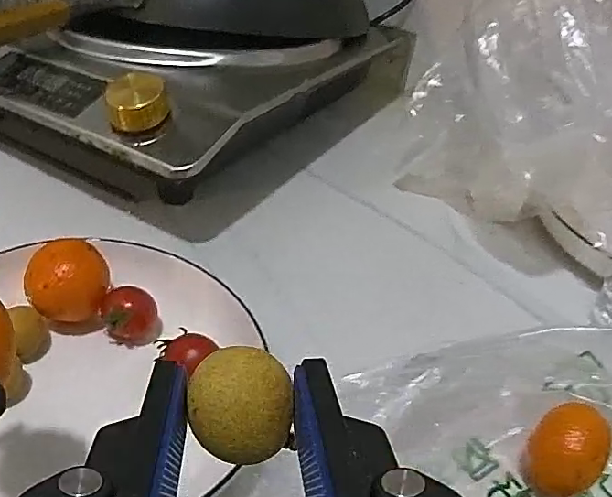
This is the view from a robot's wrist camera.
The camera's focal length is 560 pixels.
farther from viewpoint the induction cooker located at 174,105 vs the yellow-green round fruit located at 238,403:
The induction cooker
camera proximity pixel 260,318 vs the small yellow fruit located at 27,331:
The small yellow fruit located at 27,331
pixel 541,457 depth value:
232 millimeters
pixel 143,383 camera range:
255 millimeters
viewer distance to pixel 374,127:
568 millimeters
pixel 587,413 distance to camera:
235 millimeters
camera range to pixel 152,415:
97 millimeters
